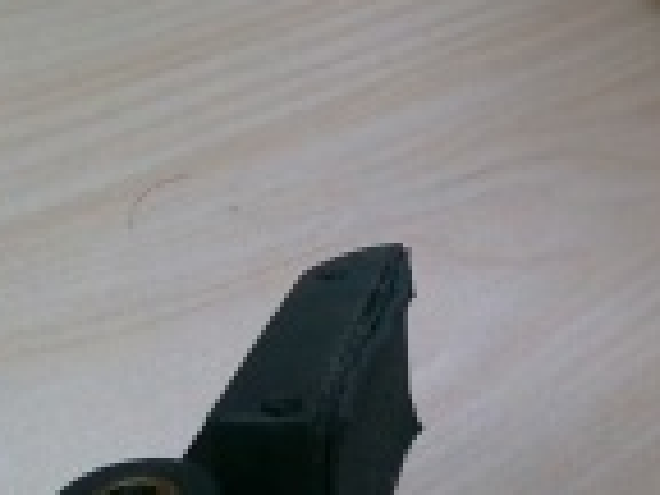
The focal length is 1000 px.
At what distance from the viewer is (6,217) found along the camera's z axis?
191mm

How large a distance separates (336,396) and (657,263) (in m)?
0.11

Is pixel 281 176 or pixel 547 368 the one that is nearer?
pixel 547 368

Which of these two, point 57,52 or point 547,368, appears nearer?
point 547,368

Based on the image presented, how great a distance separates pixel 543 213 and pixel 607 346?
0.03 meters

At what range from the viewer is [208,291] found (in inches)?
6.98

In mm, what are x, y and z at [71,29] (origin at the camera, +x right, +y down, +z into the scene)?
(-50, -44, 218)

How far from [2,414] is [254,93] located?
3.00 inches

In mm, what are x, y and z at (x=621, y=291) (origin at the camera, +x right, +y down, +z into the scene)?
(51, 8, 169)

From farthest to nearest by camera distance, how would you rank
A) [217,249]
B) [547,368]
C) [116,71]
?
[116,71] → [217,249] → [547,368]

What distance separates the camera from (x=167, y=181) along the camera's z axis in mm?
193

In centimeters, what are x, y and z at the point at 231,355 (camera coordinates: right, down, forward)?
(-1.5, 1.8, 17.0)

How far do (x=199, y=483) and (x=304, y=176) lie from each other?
0.12m

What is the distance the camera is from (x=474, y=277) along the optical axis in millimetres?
174

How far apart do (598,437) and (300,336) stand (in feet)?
0.27

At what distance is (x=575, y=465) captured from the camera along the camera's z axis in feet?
0.50

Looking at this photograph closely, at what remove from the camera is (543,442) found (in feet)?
0.51

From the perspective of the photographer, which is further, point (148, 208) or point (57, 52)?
point (57, 52)

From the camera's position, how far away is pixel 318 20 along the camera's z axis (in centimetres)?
21.5

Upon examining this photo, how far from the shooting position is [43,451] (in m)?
0.16

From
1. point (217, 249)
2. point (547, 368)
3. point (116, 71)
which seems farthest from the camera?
point (116, 71)

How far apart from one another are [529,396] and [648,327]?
0.03 metres

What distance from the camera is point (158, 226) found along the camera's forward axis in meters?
0.19
